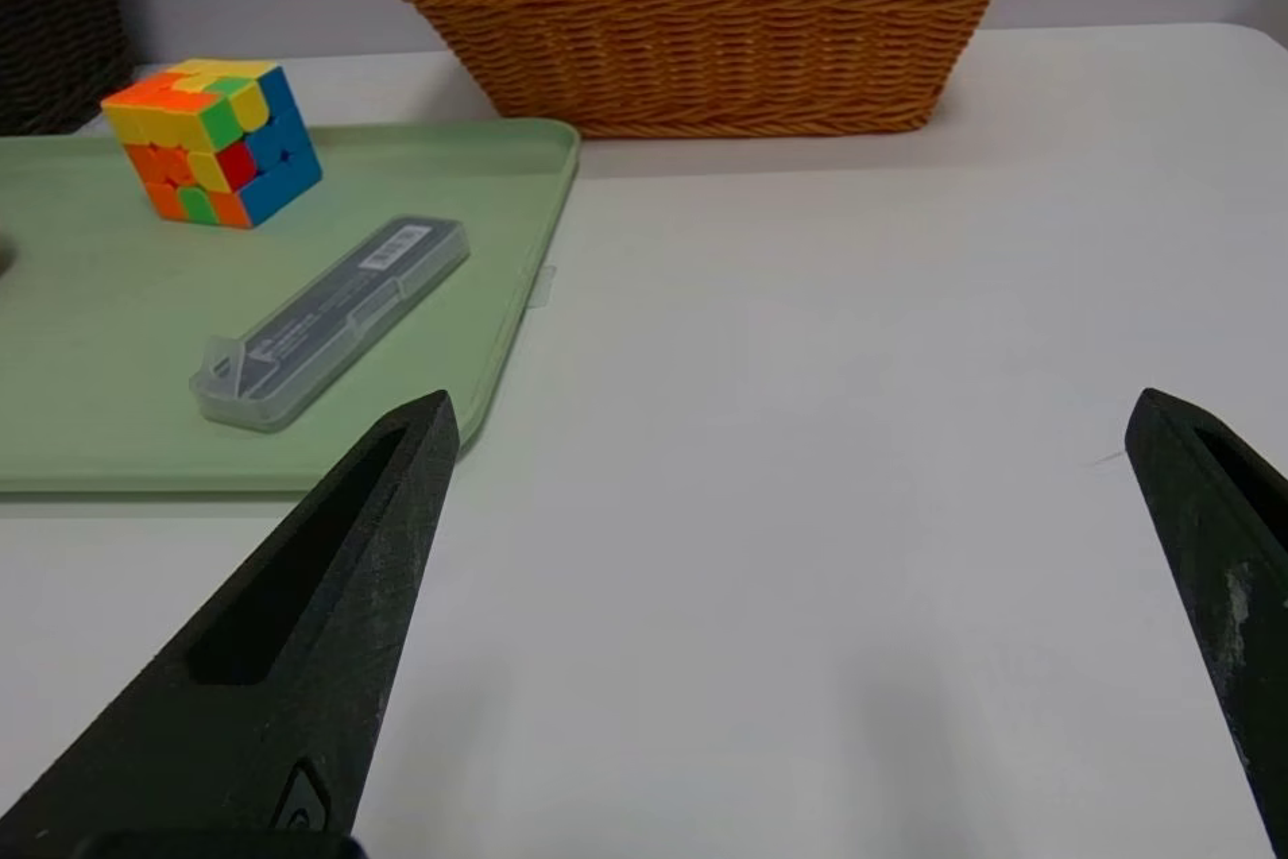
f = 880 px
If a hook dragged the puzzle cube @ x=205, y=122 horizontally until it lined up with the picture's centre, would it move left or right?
Right

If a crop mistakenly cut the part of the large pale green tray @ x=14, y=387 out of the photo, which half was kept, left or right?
Right

